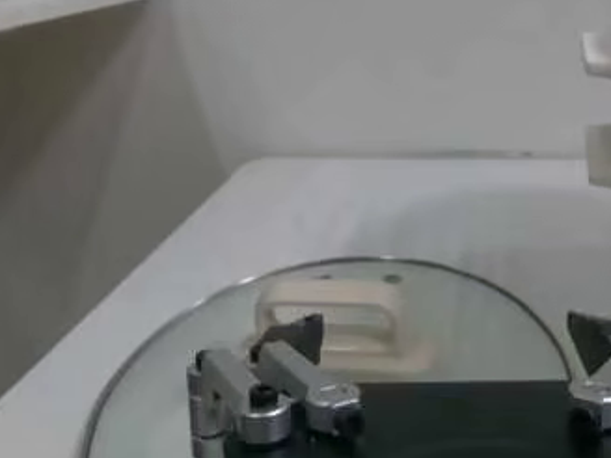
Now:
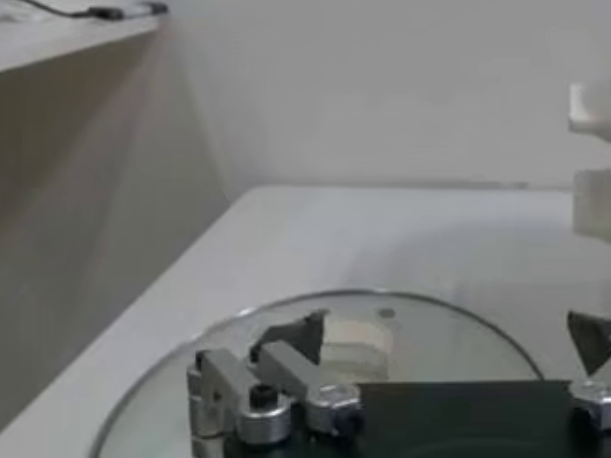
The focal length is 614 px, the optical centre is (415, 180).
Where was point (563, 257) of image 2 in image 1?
[571, 223]
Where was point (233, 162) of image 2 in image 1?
[230, 135]
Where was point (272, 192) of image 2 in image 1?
[271, 164]
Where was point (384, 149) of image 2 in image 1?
[385, 119]
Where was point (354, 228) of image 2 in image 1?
[356, 197]
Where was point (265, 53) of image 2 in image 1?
[261, 20]
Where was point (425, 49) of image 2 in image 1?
[426, 14]
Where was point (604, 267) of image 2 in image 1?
out of view
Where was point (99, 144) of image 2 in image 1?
[92, 118]
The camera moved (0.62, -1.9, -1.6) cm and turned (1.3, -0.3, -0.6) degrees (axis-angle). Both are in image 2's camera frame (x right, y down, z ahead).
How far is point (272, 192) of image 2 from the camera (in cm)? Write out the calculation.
In image 1: (271, 164)
Lens distortion: small
With the camera's turn undone = (271, 164) rotated by (-1.3, 0.3, 0.6) degrees = (275, 176)
Parallax in y = 176 − 192 = -16 px
Pixels from centre = 176 − 180 = -4 px
Depth = (focal length × move down − pixels from centre × move ahead) ÷ parallax = (614 × (-1.9) − (-4) × (-1.6)) ÷ (-16) = (-1166.6 − 6.4) ÷ (-16) = -1173 ÷ (-16) = 73.3 cm
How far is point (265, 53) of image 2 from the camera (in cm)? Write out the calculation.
In image 1: (261, 20)
Lens distortion: small
With the camera's turn undone = (261, 20) rotated by (-1.3, 0.3, 0.6) degrees = (267, 33)
Parallax in y = 33 − 53 = -20 px
Pixels from centre = 33 − 180 = -147 px
Depth = (focal length × move down − pixels from centre × move ahead) ÷ parallax = (614 × (-1.9) − (-147) × (-1.6)) ÷ (-20) = (-1166.6 − 235.2) ÷ (-20) = -1401.8 ÷ (-20) = 70.1 cm
